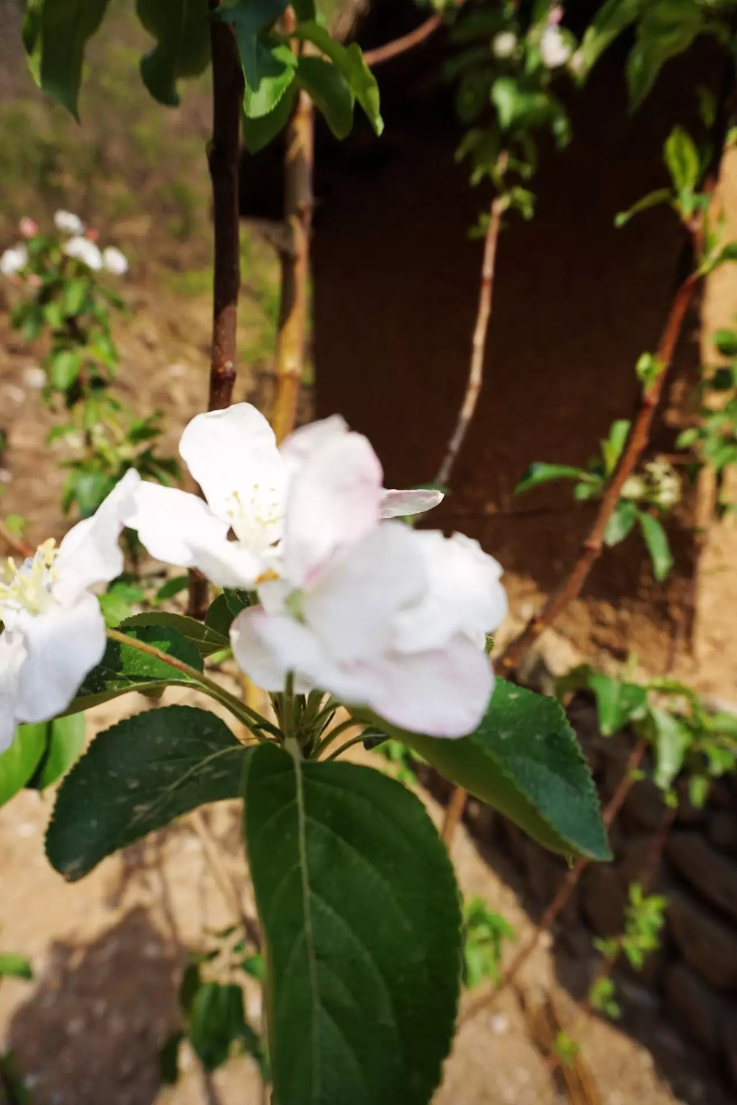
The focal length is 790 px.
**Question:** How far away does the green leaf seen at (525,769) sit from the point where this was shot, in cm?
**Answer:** Somewhere near 11.7 cm.

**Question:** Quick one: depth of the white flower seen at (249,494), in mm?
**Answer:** The camera is 137 mm from the white flower seen at (249,494).

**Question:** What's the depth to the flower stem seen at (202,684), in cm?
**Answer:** The flower stem seen at (202,684) sits about 13.5 cm away.

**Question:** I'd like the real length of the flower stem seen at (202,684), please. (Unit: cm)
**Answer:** I make the flower stem seen at (202,684) about 3.5 cm.

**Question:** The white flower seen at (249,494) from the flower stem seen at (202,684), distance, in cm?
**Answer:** Best guess: 3.3 cm.

